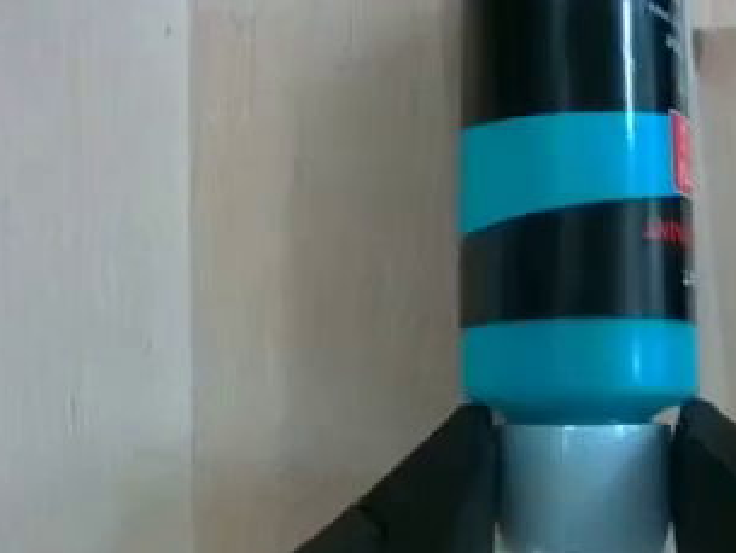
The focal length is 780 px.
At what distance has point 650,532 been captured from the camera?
91mm

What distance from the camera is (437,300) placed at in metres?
0.134

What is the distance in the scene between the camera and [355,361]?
0.134 metres

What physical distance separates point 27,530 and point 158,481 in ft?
0.072

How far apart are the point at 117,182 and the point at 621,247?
0.294ft

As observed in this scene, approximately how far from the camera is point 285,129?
0.466 feet

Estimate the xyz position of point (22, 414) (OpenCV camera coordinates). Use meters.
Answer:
(-0.056, 0.023, 0.141)

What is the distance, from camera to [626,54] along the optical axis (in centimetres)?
9.7

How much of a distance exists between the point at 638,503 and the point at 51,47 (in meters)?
0.124

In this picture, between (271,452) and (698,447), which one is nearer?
(698,447)

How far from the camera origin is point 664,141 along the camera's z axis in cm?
9.7

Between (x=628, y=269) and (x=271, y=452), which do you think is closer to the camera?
(x=628, y=269)

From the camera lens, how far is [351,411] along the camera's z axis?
133 millimetres

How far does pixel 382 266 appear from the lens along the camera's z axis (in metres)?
0.136

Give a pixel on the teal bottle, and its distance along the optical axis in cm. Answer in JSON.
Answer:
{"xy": [575, 150], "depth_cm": 9.6}

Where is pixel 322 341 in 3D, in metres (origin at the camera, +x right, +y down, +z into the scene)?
(-0.007, 0.011, 0.136)

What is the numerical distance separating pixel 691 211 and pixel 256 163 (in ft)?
0.246
